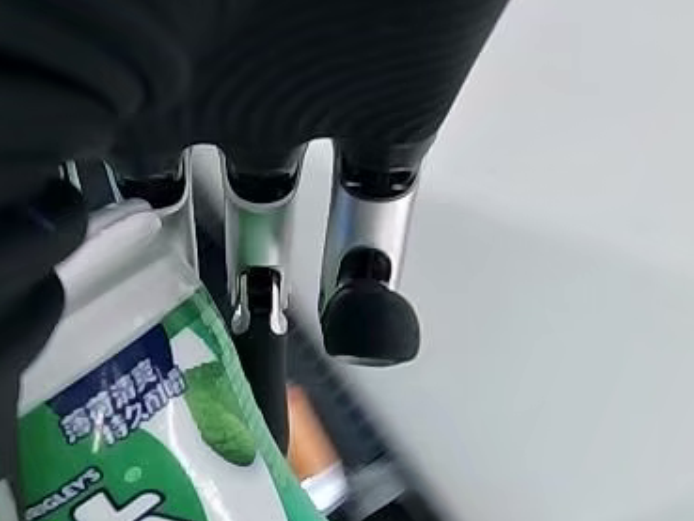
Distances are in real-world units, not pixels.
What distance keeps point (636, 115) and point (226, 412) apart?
2.376 ft

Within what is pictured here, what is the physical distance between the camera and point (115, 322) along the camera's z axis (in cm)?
8.6

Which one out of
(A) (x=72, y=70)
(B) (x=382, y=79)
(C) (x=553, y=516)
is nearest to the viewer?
(A) (x=72, y=70)

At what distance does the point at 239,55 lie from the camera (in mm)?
70

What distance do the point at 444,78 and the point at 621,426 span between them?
696 millimetres

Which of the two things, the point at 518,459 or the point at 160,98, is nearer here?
the point at 160,98

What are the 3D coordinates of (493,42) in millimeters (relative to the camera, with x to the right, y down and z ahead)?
(162, -245, 774)

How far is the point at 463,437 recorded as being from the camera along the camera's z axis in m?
0.714

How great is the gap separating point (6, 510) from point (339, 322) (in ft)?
0.266

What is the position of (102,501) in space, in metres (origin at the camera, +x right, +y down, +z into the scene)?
(-0.037, 0.037, 0.082)

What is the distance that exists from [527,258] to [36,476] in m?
0.697

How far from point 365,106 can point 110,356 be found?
0.165 ft

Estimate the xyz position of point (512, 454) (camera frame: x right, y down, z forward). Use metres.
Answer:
(0.188, 0.224, 0.700)

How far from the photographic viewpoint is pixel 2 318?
5.7 centimetres

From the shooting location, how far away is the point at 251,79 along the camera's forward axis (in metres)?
0.074

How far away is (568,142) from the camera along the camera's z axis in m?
0.734

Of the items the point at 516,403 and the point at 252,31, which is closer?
the point at 252,31

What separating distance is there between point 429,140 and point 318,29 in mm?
38

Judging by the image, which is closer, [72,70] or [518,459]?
[72,70]

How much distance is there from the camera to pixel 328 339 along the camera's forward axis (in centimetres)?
13.6

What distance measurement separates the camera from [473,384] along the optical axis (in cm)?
72.2

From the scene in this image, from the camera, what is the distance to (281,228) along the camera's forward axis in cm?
13.4

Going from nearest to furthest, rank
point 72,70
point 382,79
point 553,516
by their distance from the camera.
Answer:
point 72,70 < point 382,79 < point 553,516
